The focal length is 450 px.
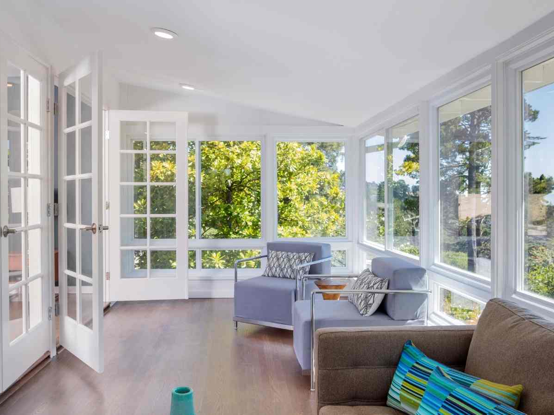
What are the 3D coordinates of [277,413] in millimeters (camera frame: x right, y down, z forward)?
(0, 1168, 2520)

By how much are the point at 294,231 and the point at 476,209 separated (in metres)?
3.11

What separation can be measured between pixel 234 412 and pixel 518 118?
2.27m

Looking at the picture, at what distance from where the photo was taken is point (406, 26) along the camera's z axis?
2425 mm

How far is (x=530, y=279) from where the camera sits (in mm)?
2424

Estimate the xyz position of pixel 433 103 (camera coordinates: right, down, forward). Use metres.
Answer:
(1.22, -0.81, 3.52)

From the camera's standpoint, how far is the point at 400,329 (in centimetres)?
191

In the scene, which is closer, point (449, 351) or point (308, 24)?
point (449, 351)

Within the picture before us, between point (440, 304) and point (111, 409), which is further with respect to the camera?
point (440, 304)

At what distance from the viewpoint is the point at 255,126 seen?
5755mm

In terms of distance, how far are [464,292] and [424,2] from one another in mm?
1863

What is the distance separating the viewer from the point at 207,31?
122 inches

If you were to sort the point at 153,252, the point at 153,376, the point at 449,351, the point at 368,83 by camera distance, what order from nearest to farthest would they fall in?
1. the point at 449,351
2. the point at 153,376
3. the point at 368,83
4. the point at 153,252

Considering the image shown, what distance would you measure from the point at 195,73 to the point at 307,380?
303cm

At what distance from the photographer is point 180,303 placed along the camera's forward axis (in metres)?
5.28

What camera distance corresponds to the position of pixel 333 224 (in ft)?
19.3

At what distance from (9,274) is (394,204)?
11.1 ft

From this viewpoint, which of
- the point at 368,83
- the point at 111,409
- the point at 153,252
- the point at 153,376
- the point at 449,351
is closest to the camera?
the point at 449,351

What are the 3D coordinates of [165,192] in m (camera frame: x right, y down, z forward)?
(-1.29, -0.17, 5.06)

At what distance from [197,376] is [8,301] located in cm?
132

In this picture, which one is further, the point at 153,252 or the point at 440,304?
the point at 153,252

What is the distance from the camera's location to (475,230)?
9.76 feet

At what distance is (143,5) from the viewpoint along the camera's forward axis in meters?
2.85
